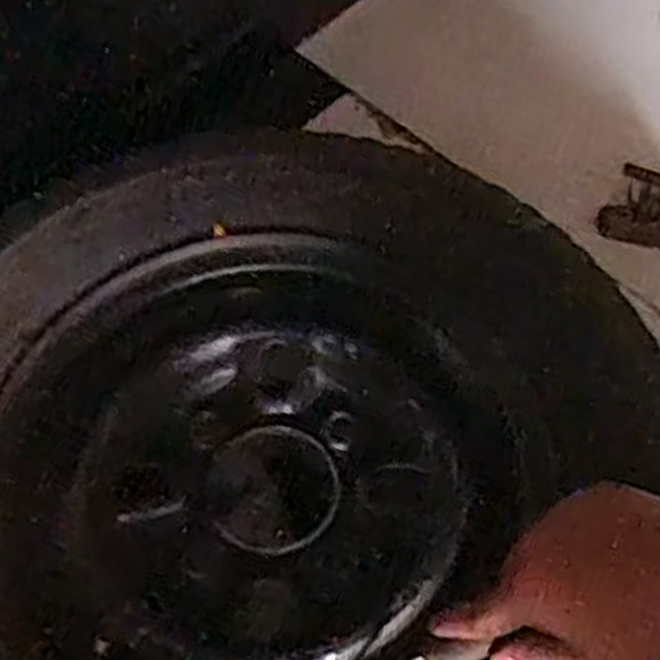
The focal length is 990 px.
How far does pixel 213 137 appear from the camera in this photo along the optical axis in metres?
0.662

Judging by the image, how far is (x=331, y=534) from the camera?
0.584 meters

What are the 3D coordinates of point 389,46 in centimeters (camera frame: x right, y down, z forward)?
(5.2, -24.2, 85.4)

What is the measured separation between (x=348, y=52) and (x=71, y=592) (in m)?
0.512

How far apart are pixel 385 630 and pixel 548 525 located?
0.130m

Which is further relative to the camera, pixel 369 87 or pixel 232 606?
pixel 369 87

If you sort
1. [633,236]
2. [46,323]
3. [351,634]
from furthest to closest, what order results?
[633,236], [46,323], [351,634]

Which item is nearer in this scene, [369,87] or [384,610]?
[384,610]

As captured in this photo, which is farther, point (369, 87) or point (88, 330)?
point (369, 87)

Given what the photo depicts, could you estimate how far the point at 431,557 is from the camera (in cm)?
55.8

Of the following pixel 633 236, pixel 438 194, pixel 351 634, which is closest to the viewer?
pixel 351 634

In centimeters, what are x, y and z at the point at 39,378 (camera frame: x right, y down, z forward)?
(-17.3, 3.0, 61.0)

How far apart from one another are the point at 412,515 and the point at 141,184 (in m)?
0.271

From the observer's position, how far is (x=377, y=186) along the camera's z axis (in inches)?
26.67

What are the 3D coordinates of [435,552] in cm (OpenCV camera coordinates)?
(6.1, 12.7, 56.0)

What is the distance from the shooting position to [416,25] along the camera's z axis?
859 millimetres

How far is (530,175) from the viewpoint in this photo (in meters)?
0.806

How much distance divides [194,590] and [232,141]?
29.0cm

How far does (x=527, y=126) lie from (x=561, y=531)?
1.530ft

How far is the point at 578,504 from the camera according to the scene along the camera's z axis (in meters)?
0.454

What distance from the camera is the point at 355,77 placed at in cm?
85.9

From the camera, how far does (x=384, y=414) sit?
609 mm

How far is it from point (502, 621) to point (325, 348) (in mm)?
227
